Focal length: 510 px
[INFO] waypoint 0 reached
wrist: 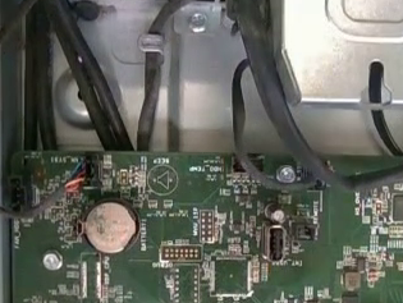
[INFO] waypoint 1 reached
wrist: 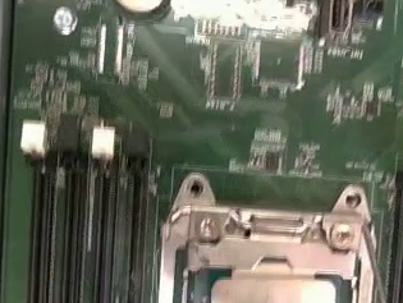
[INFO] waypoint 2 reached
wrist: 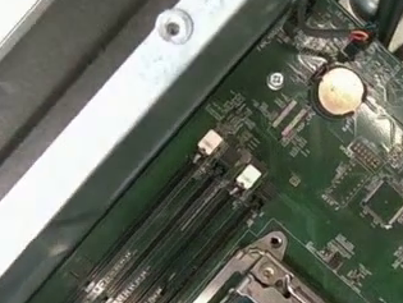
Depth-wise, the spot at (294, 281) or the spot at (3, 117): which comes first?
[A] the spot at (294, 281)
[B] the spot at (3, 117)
[B] the spot at (3, 117)
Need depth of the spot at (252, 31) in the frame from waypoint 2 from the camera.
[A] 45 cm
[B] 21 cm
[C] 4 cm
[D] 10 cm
[B] 21 cm
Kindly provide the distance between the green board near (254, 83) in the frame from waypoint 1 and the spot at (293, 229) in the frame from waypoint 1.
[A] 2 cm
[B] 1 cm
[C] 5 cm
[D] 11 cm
[C] 5 cm
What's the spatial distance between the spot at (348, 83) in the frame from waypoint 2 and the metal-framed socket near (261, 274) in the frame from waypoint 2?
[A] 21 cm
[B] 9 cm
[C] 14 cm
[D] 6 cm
[B] 9 cm
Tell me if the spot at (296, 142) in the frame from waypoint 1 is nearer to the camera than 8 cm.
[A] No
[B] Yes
[A] No
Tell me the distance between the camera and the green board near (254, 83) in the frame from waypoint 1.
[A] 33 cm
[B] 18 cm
[B] 18 cm
